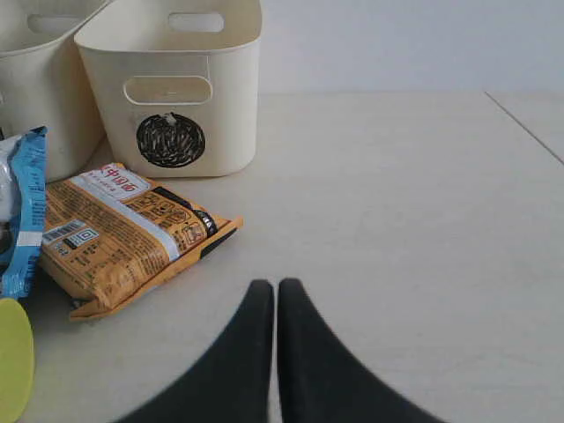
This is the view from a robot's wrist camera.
Question: Work out how far the surface at 267,246 is from the orange-brown packet @ 124,233.
Answer: About 123 millimeters.

Question: Which is closer: the orange-brown packet @ 124,233, the surface at 241,74?
Answer: The orange-brown packet @ 124,233.

Question: Depth order question: does the surface at 346,318 come after the surface at 76,111 going away from the camera?
Answer: No.

